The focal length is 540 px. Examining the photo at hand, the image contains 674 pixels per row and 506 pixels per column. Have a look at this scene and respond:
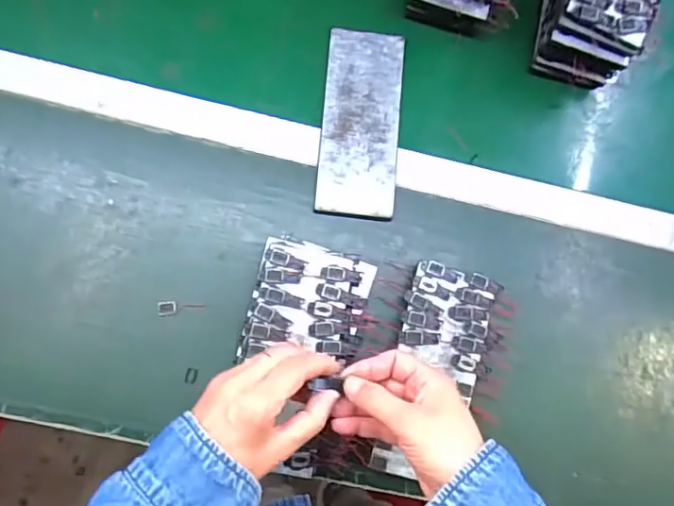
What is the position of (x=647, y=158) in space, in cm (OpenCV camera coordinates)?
(38.0, -11.6, 65.6)

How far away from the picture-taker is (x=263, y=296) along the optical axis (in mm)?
493

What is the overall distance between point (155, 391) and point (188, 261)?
12.7 centimetres

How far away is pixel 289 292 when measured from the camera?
19.42 inches

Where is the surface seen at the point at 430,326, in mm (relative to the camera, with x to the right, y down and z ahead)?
(91, 71, 517)

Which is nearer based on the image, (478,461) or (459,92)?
(478,461)

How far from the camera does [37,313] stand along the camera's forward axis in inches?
19.98

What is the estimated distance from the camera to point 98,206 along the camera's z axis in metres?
0.525

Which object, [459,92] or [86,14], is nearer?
[86,14]

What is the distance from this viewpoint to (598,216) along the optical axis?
58.0cm

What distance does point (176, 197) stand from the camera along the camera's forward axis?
1.753 feet

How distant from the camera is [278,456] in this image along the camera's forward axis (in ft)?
1.212

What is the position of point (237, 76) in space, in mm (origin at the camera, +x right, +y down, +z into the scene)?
(-106, -187, 568)

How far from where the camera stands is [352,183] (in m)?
0.547

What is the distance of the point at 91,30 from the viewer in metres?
0.542

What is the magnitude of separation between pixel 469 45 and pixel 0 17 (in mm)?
482

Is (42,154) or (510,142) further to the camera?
(510,142)

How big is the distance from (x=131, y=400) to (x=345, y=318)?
21.7 centimetres

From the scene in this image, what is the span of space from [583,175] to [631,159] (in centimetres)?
8.1

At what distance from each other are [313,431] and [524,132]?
0.441m

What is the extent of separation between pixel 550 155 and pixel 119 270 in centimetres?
50.0

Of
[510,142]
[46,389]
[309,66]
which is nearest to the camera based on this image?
[46,389]

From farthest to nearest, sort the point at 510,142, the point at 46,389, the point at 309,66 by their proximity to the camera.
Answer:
1. the point at 510,142
2. the point at 309,66
3. the point at 46,389
